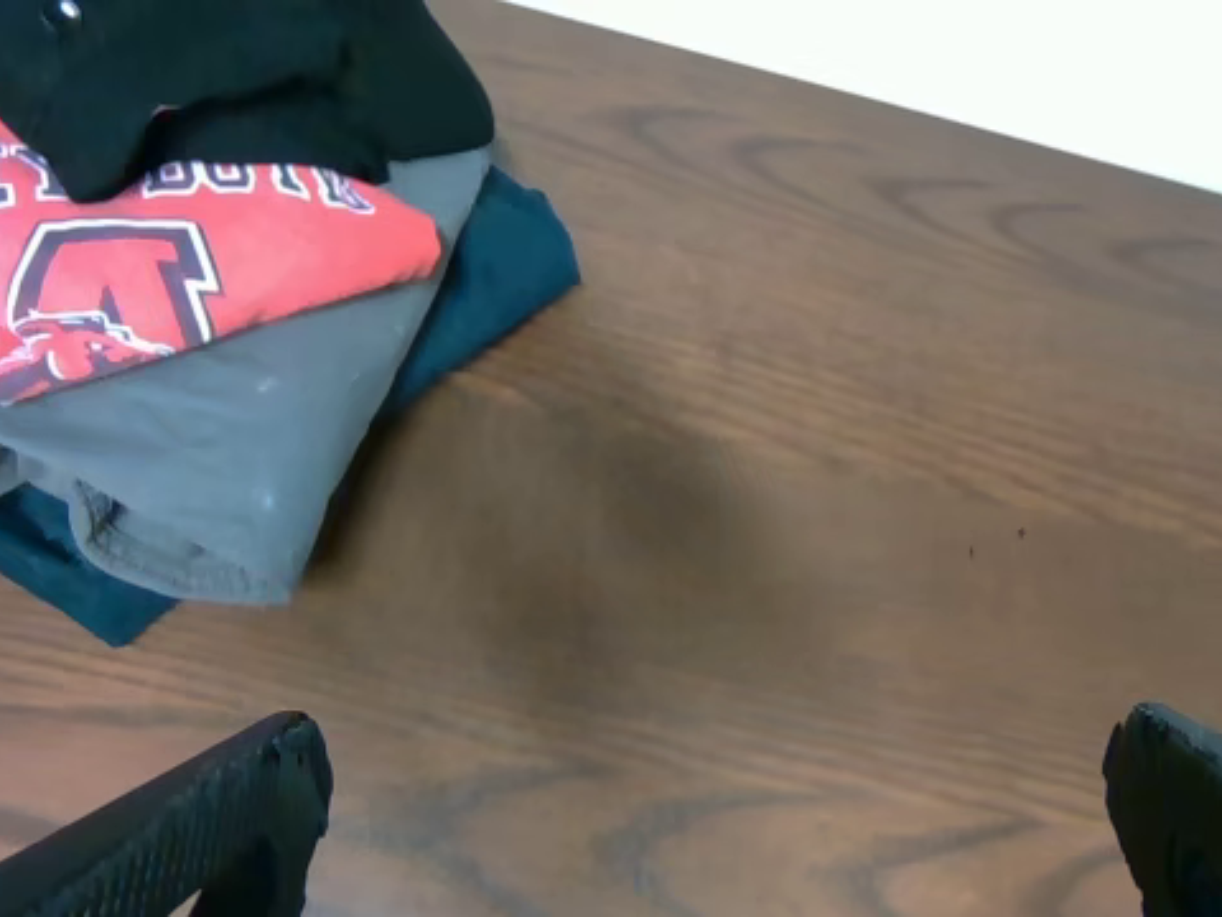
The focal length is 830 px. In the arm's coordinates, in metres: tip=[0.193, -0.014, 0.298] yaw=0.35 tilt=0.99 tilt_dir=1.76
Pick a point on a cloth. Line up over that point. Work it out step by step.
Cloth: at (136, 85)
Where the gripper would land: (544, 876)
Gap right in the image ≈ -0.180 m
Gap up in the image ≈ 0.239 m
Image right, in the arm's axes = (cos(yaw), sin(yaw)) = (cos(0.35), sin(0.35)) = (0.939, 0.343)
Image up, in the arm's axes = (-sin(yaw), cos(yaw)) = (-0.343, 0.939)
Move = gap right · image right + gap up · image up = -0.180 · (0.939, 0.343) + 0.239 · (-0.343, 0.939) = (-0.251, 0.163) m
New position = tip + move = (0.193, -0.014) + (-0.251, 0.163) = (-0.058, 0.149) m
Distance to move = √((-0.251)² + 0.163²) = 0.299 m
Already lined up (within 0.02 m)? 0.299 ≥ 0.02, so no
